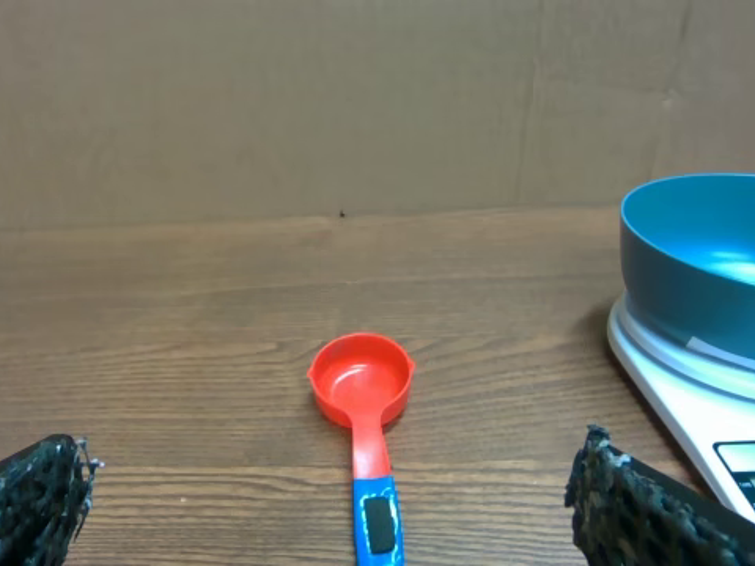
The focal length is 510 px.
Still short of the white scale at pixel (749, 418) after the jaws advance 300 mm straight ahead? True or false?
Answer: False.
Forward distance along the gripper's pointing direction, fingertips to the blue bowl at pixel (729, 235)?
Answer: Around 278 mm.
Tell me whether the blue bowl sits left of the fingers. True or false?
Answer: False.
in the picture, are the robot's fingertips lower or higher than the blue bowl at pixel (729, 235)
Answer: Lower.
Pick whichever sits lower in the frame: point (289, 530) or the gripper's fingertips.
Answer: Point (289, 530).
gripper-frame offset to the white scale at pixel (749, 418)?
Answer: Right: 226 mm, down: 114 mm, forward: 144 mm.
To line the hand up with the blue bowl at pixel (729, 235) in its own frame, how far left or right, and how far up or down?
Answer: Right: 288 mm, down: 58 mm.
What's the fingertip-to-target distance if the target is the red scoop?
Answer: Around 250 mm.
